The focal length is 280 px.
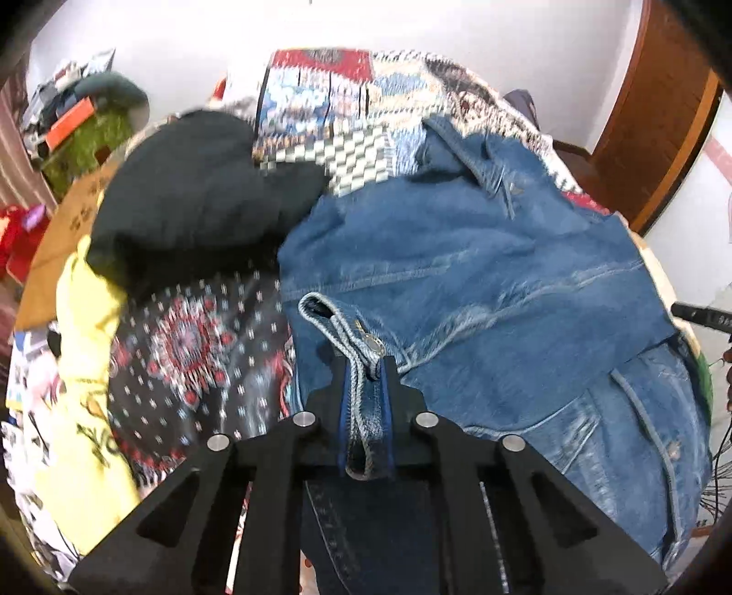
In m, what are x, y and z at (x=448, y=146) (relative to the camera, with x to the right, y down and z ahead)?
(0.087, -0.157, 0.256)

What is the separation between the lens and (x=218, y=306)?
0.237m

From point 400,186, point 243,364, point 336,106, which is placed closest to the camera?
point 243,364

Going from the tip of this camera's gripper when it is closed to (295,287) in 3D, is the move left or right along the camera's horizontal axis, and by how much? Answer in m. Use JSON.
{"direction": "left", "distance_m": 0.051}

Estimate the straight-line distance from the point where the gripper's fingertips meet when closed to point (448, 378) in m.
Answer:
0.057

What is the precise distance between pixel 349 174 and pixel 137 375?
33.0cm

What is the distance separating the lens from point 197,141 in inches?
10.14

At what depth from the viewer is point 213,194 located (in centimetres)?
20.8

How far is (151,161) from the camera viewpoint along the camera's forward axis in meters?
0.222

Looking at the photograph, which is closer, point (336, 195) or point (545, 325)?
point (545, 325)

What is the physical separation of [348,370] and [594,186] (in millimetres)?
2136

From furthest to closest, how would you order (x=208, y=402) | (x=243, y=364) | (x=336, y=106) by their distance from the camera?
(x=336, y=106) > (x=243, y=364) > (x=208, y=402)

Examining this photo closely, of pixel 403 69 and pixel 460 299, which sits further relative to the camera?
pixel 403 69

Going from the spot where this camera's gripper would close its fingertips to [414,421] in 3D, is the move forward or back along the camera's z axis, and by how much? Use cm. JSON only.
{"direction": "back", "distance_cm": 5.5}

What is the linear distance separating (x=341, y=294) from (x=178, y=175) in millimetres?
206

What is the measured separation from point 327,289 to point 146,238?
0.169 m

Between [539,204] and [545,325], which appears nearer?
[545,325]

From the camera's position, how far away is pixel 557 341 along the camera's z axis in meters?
0.162

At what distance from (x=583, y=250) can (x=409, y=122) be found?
296 millimetres

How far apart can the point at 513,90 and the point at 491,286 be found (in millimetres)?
1672

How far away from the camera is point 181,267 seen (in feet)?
0.743

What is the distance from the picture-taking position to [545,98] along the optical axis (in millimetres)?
1183

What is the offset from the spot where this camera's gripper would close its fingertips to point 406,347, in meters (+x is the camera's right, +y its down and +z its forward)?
(0.026, -0.003, 0.039)

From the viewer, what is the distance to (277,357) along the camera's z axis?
0.758 ft

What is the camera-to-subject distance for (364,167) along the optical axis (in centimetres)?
32.9

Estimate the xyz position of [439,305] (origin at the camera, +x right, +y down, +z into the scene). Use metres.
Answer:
(0.050, 0.007, 0.185)

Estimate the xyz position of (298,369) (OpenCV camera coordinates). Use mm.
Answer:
(-44, 48, 173)
